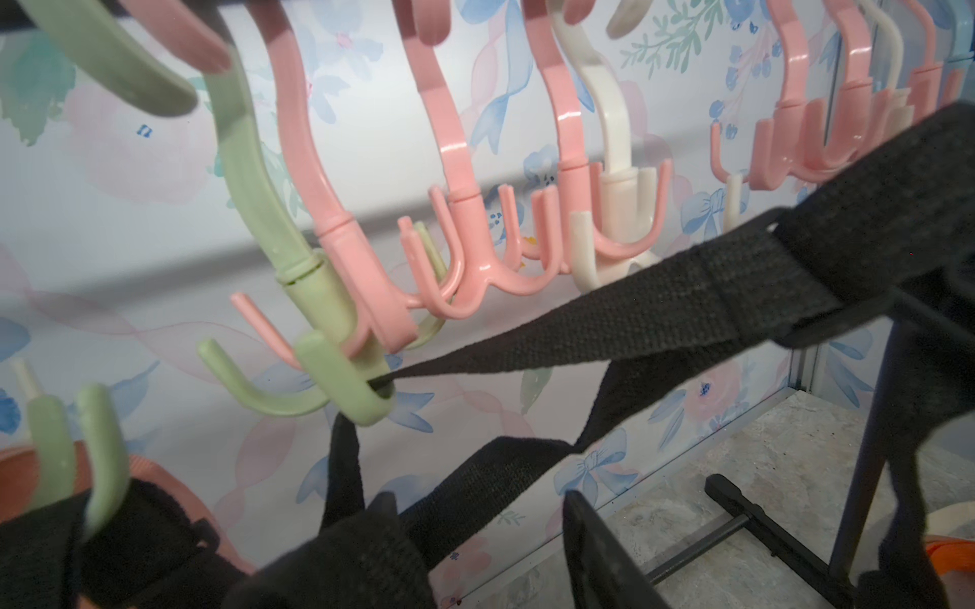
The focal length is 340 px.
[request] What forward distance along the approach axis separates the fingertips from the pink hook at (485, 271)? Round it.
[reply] It's 2 in.
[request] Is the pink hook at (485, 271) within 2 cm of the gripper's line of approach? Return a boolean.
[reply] false
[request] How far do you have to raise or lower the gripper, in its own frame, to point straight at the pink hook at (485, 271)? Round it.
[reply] You'd move 2 in up.
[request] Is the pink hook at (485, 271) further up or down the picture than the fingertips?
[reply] The pink hook at (485, 271) is further up in the picture.
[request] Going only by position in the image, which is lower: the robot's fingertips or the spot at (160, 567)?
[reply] The spot at (160, 567) is lower in the image.
